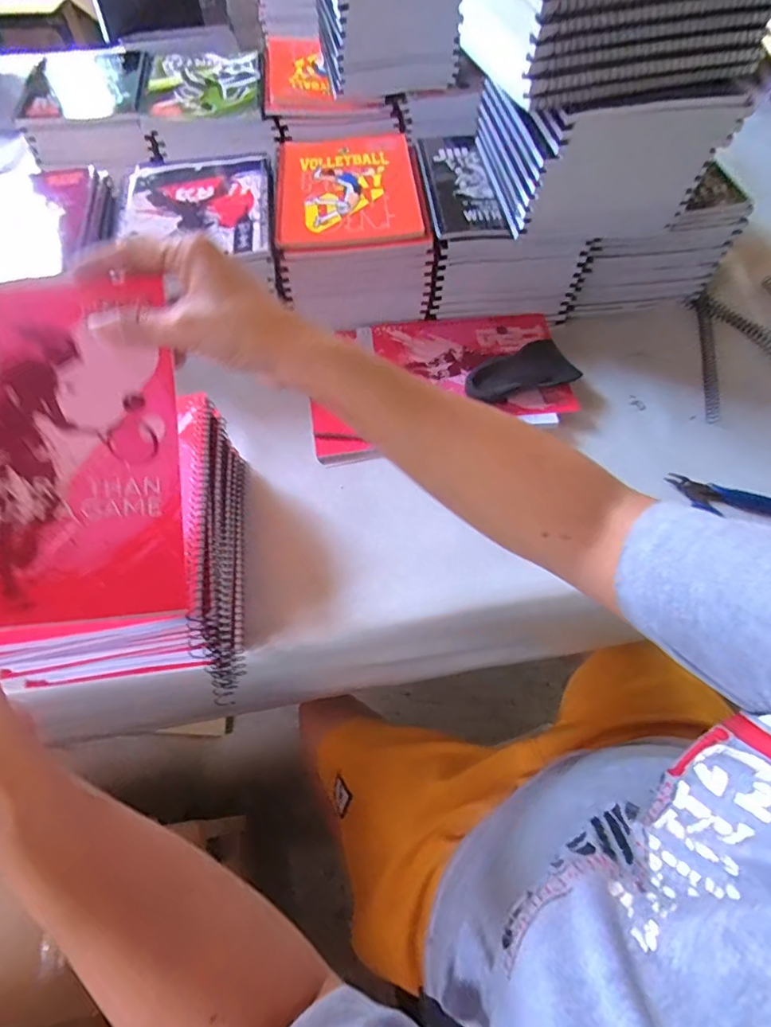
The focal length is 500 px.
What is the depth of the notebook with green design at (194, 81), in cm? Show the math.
Edge pixels: (144, 87), (262, 85)
Real size ≈ 15.9 cm
Size in pixels = √((262 − 144)² + (87 − 85)²) = 118 px
Depth = focal length × real size / size in pixels = 500 × 15.9 / 118 = 67.4 cm
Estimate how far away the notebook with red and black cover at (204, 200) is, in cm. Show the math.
Edge pixels: (120, 211), (272, 210)
Real size ≈ 15.8 cm
Size in pixels = √((272 − 120)² + (211 − 210)²) = 152 px
Depth = focal length × real size / size in pixels = 500 × 15.8 / 152 = 52.0 cm
